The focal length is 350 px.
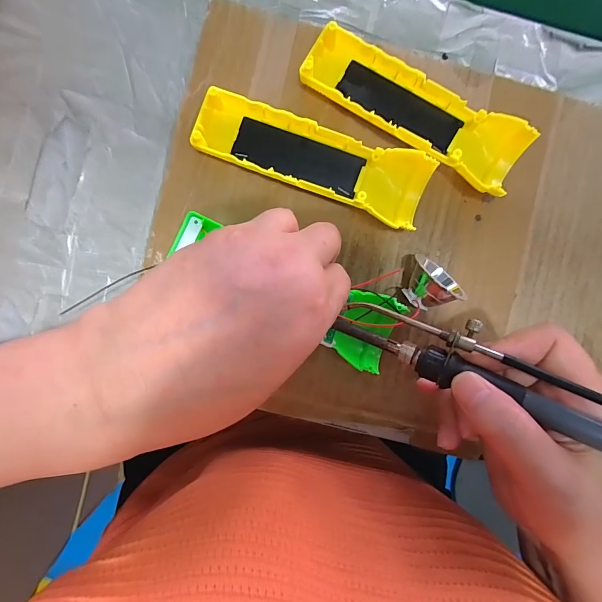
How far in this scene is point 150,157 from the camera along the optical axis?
260 millimetres

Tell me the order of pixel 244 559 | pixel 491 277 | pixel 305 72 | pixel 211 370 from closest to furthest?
pixel 211 370 → pixel 244 559 → pixel 305 72 → pixel 491 277

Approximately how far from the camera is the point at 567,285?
271 mm

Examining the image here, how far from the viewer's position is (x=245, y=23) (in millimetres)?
258

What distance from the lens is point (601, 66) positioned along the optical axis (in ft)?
0.909

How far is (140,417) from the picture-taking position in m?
0.131

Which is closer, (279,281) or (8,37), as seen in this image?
(279,281)

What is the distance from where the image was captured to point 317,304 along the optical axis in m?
0.147

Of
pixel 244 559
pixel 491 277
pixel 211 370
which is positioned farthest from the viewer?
pixel 491 277

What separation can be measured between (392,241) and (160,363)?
191 millimetres

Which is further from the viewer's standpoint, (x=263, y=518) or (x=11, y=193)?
(x=11, y=193)

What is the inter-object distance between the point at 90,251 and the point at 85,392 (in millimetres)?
165

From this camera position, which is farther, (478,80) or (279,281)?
(478,80)

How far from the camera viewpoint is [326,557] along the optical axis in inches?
7.12

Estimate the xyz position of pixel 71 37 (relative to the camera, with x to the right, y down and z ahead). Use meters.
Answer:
(-0.167, -0.192, 0.257)

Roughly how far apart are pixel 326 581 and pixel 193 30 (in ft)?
1.184

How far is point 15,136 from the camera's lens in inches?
10.03

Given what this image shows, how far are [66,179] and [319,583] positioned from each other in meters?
0.300

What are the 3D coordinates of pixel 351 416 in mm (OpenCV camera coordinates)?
(38, 88, 267)

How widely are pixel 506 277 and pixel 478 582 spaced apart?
0.640ft

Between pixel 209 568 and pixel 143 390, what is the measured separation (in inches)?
3.79

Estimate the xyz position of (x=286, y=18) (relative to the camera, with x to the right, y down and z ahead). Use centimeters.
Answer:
(-1.1, -20.9, 26.1)

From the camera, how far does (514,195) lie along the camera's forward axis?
271 millimetres
